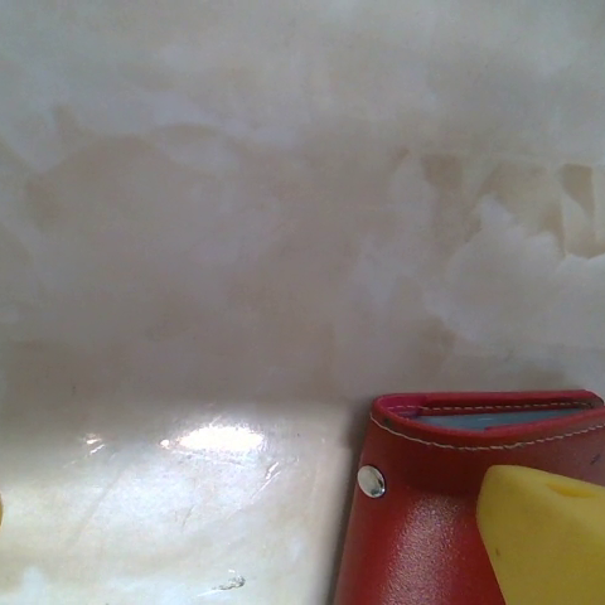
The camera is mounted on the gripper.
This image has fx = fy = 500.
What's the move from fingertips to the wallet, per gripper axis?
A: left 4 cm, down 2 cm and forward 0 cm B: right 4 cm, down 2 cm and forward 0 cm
B: right 4 cm, down 2 cm and forward 0 cm
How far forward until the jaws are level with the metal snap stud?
1 cm
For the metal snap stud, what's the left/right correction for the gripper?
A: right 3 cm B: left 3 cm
A: right 3 cm
